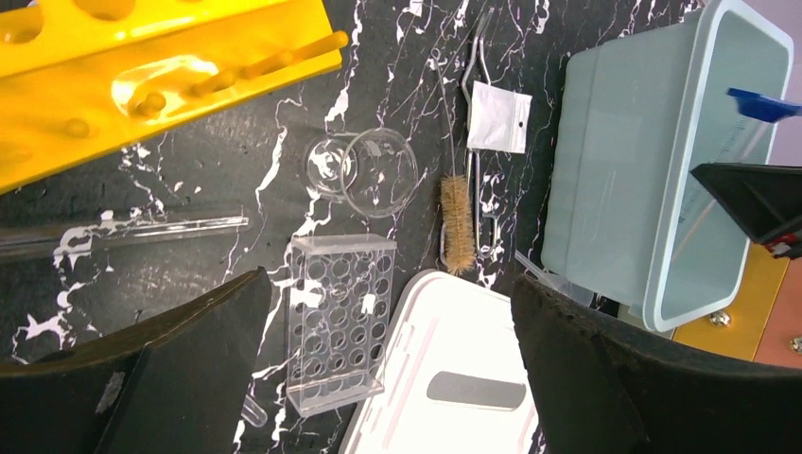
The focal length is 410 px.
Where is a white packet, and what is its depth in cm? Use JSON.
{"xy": [499, 106], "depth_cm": 39.5}
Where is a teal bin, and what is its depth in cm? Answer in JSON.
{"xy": [650, 113], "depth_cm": 35.9}
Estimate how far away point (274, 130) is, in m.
0.29
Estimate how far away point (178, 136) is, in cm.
25.6
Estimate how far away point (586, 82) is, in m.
0.42
